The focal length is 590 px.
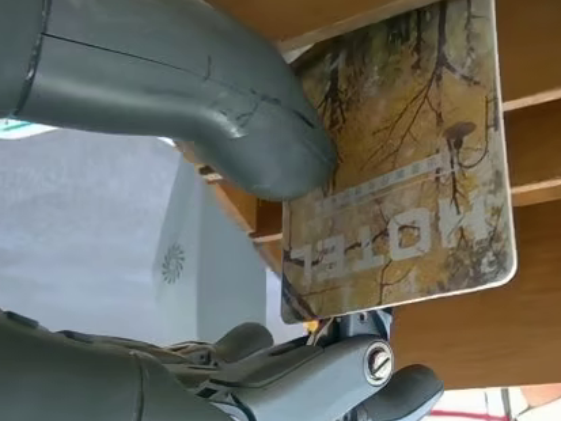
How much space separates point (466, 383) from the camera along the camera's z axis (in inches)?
8.32

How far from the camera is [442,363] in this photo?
0.219 metres

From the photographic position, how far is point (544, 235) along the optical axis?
21.3cm

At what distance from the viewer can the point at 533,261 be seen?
0.212m

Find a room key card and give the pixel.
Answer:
[409, 147]

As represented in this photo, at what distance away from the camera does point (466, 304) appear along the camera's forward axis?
222 mm
